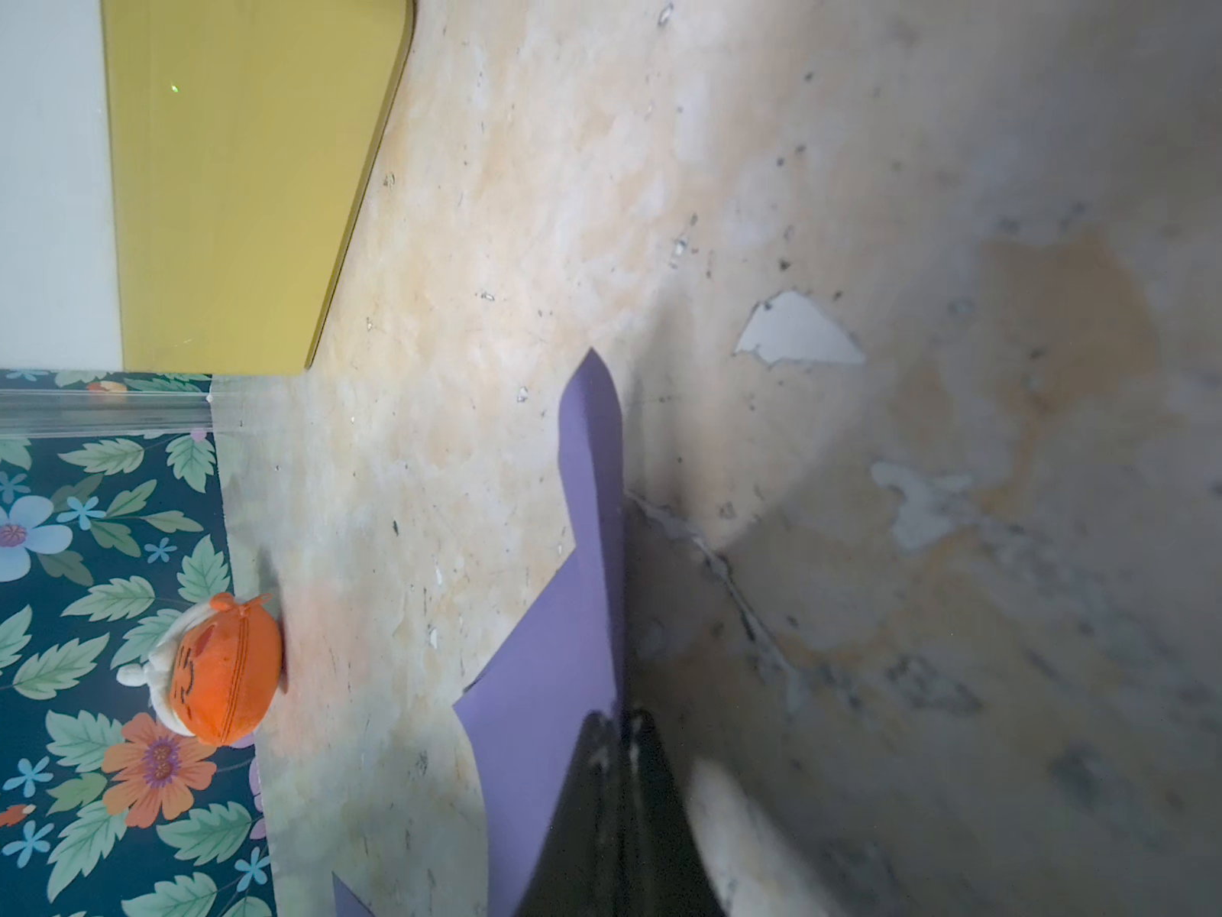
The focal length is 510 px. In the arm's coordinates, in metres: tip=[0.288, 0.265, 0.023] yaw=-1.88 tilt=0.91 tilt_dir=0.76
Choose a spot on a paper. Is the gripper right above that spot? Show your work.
Paper: at (554, 675)
Where the gripper would land: (662, 708)
Offset right in the image ≈ -0.033 m
Offset up in the image ≈ -0.004 m
Image right, in the arm's axes = (cos(yaw), sin(yaw)) = (cos(-1.88), sin(-1.88)) = (-0.304, -0.953)
Image up, in the arm's axes = (-sin(yaw), cos(yaw)) = (0.953, -0.304)
Move = offset right · image right + offset up · image up = -0.033 · (-0.304, -0.953) + (-0.004) · (0.953, -0.304) = (0.006, 0.033) m
New position = tip + move = (0.288, 0.265) + (0.006, 0.033) = (0.294, 0.298) m
Length of the move = √(0.006² + 0.033²) = 0.034 m
Lined up (within 0.02 m)? 0.034 ≥ 0.02, so no
